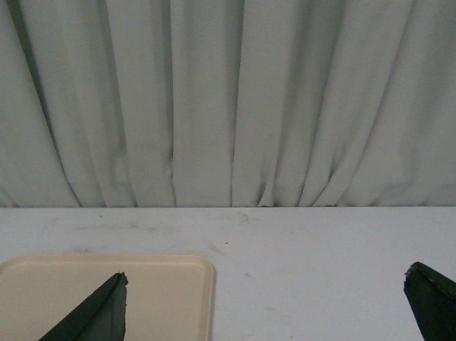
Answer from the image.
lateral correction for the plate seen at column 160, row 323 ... Left 9 cm.
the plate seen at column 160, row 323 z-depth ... 40 cm.
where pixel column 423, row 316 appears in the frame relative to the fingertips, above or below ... Below.
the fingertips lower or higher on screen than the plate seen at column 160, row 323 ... Higher.
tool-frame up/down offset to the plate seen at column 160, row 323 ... Down 26 cm.
